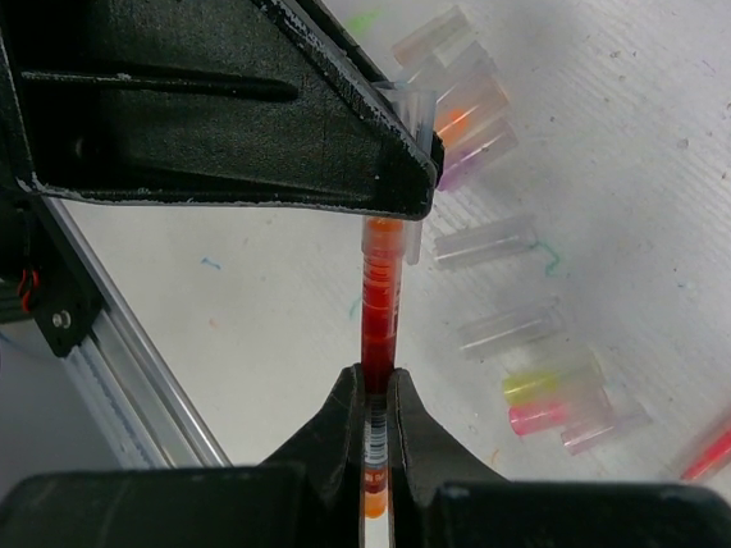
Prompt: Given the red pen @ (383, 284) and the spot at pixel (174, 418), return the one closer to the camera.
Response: The red pen @ (383, 284)

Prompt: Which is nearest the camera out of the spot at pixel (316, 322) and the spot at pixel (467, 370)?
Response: The spot at pixel (467, 370)

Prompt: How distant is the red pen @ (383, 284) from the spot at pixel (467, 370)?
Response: 11.2 centimeters

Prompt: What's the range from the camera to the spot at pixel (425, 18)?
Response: 22.0 centimeters

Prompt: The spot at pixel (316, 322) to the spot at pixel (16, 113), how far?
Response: 18.9 centimeters

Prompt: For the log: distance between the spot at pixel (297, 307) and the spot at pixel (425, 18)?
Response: 15.5 centimeters

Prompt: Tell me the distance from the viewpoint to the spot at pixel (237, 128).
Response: 10.0 centimeters

